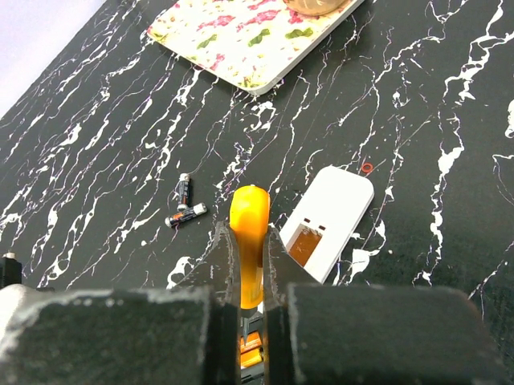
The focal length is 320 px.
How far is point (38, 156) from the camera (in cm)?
46.9
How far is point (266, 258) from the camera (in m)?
0.108
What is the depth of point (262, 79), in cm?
37.1
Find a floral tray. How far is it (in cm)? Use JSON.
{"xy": [249, 42], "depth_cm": 41.3}
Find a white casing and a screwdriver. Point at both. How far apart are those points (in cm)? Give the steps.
White casing: at (338, 196), depth ≈ 25.0 cm
Screwdriver: at (250, 200), depth ≈ 12.1 cm
Offset across the image ≈ 6.6 cm
Depth offset = 25.0 - 12.1 = 12.9 cm
Straight-line distance = √(offset across the image² + depth offset²) = √(6.6² + 12.9²) = 14.5 cm
